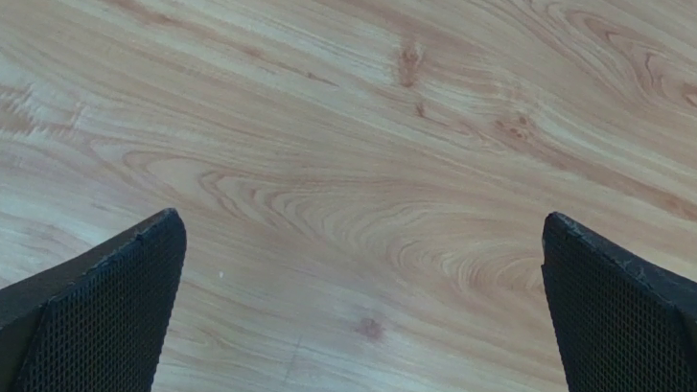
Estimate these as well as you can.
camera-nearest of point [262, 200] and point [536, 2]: point [262, 200]
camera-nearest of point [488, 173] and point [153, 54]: point [153, 54]
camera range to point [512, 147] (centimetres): 43
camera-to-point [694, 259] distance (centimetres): 47
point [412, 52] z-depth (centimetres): 41
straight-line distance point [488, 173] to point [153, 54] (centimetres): 23
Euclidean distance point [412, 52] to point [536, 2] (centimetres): 11
